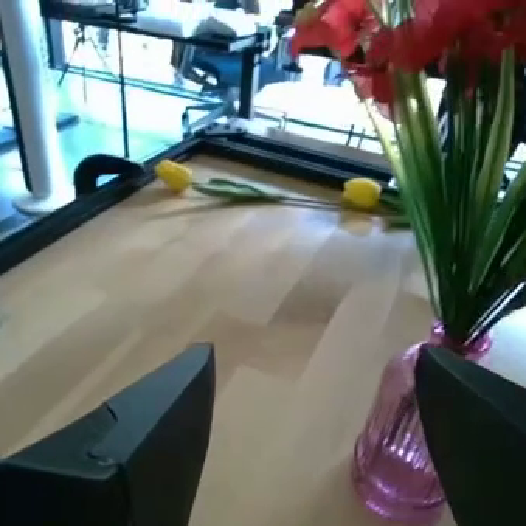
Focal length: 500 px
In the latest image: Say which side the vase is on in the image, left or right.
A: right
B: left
A
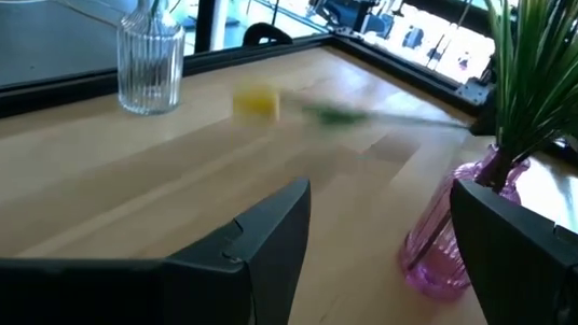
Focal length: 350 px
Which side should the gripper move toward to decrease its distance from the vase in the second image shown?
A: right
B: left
B
